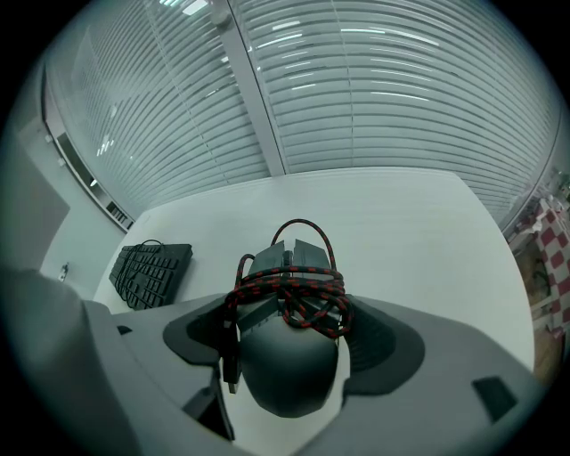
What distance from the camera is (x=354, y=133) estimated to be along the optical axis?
24.3 cm

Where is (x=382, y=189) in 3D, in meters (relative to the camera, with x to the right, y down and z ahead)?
(0.181, -0.071, 0.216)

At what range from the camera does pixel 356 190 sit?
0.756 ft

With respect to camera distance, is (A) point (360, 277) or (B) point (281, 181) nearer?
(A) point (360, 277)

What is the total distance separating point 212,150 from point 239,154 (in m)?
0.08

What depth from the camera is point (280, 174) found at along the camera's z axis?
34.5 centimetres

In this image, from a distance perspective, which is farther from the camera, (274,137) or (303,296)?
(274,137)

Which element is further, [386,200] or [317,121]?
[317,121]

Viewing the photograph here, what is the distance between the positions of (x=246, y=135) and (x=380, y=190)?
0.31 m

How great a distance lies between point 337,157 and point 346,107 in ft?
0.37

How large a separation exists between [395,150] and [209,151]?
479 mm

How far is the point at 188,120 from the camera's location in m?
0.24

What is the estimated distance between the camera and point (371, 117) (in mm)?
209

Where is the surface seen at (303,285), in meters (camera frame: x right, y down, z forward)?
(0.012, 0.039, 0.085)

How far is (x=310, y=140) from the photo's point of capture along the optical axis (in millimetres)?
270

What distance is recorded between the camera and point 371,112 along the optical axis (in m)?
0.20

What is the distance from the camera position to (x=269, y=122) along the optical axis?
0.792 feet
